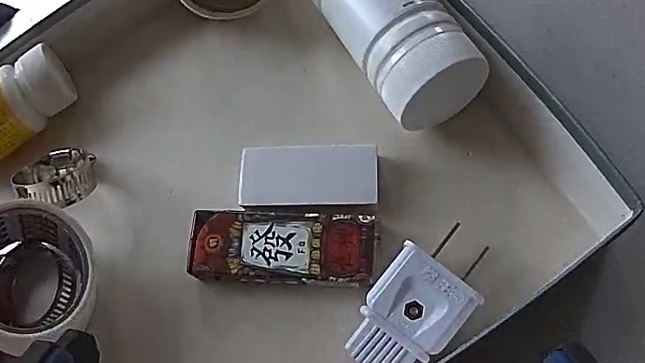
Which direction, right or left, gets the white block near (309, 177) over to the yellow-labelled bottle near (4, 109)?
left
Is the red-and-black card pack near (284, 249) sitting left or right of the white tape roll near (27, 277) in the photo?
right
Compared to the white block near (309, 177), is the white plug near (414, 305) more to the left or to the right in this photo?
right
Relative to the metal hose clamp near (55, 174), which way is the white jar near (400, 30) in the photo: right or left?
right
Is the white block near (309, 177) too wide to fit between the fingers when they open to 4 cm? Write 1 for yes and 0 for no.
0
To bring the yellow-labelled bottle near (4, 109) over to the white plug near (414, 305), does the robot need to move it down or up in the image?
down
